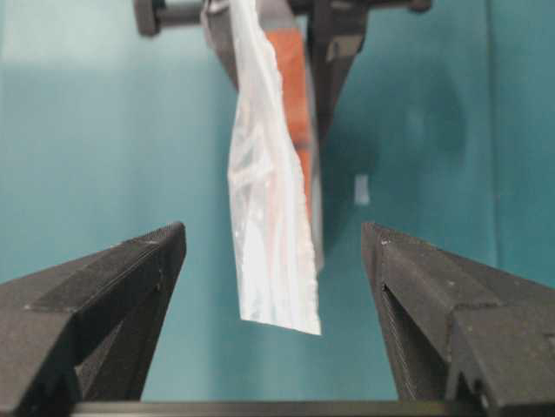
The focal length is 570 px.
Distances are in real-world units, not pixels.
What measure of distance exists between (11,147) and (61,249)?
0.258 feet

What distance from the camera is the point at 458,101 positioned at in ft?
1.22

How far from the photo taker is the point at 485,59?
1.228 ft

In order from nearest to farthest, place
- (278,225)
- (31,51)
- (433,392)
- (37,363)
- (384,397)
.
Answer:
(37,363) → (433,392) → (278,225) → (384,397) → (31,51)

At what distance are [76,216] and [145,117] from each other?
80 mm

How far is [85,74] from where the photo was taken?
0.39m

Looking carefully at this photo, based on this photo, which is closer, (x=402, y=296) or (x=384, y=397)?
(x=402, y=296)

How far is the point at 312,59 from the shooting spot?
0.29 m

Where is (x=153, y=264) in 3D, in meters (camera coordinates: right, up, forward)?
(-0.029, -0.013, 0.132)

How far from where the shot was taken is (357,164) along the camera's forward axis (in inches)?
14.61

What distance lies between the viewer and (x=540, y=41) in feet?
1.23

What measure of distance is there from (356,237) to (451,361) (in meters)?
0.27

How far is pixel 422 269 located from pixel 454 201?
0.27 metres

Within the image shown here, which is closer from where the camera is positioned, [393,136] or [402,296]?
[402,296]

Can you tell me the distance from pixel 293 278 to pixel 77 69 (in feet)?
0.88

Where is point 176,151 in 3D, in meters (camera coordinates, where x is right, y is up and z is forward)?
(-0.068, 0.038, 0.378)

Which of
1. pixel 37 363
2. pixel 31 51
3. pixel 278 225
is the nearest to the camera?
pixel 37 363

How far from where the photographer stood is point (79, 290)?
0.329ft

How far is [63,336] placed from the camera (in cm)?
8.7

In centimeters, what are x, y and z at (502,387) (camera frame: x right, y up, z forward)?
(3.0, -2.4, 7.6)

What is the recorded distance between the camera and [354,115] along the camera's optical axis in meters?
0.38

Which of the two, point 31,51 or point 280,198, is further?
point 31,51

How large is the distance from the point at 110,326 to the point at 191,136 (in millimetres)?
282
